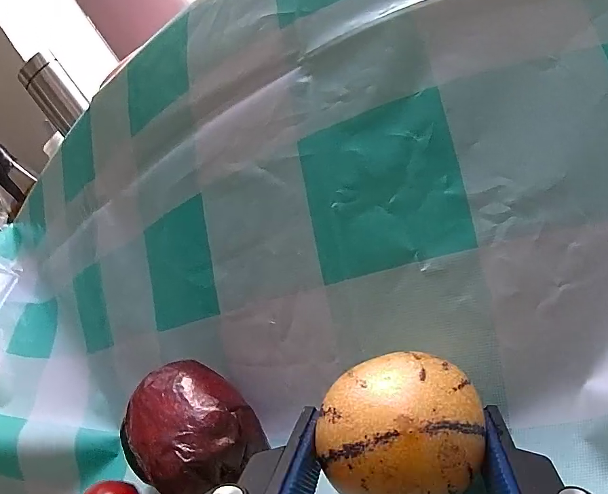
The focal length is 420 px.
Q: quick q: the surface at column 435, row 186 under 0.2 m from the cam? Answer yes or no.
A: Yes
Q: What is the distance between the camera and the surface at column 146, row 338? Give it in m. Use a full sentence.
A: The surface at column 146, row 338 sits 0.222 m from the camera.
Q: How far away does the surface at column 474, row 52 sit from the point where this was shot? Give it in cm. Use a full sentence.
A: From where the picture was taken, the surface at column 474, row 52 is about 12.1 cm away.
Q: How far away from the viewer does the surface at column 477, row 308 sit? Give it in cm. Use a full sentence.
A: The surface at column 477, row 308 has a depth from the camera of 11.6 cm.
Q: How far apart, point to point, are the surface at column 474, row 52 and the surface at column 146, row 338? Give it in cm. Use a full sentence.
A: The actual distance between the surface at column 474, row 52 and the surface at column 146, row 338 is close to 21.0 cm.
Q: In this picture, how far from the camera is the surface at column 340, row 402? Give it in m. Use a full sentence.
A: Along the camera's viewing axis, the surface at column 340, row 402 is 0.095 m out.
